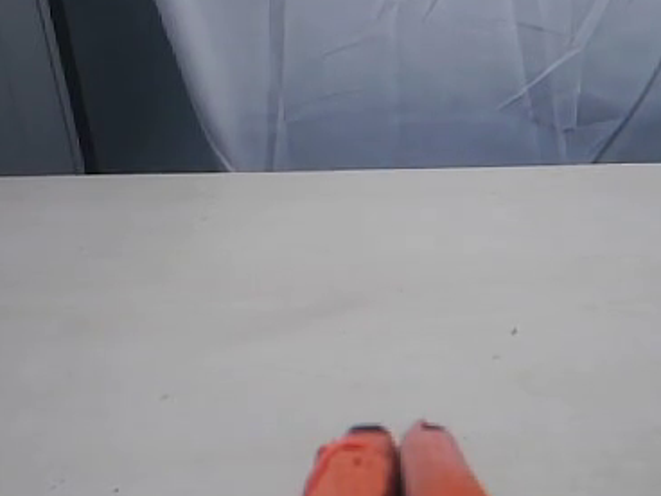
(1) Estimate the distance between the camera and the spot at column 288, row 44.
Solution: 77.2 cm
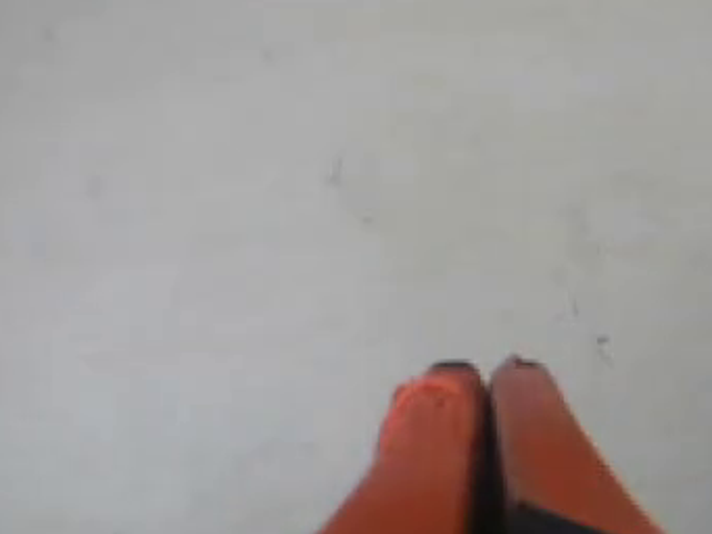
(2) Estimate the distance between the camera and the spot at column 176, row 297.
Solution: 29.1 cm
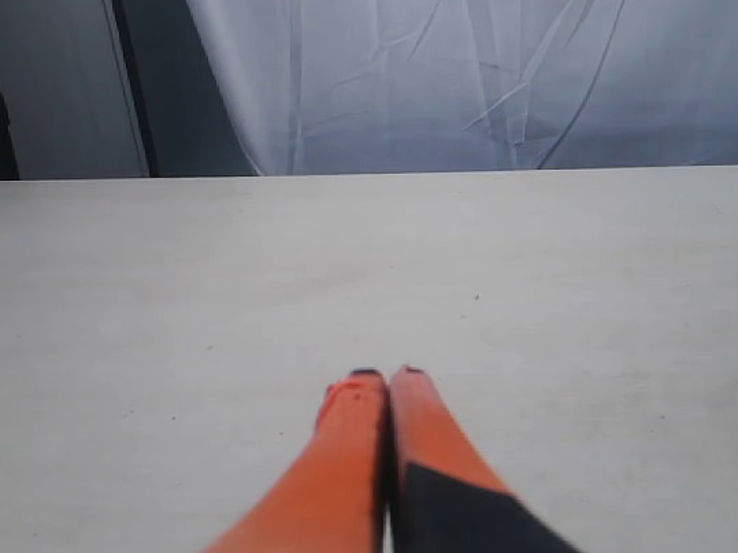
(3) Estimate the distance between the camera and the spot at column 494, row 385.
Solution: 41.9 cm
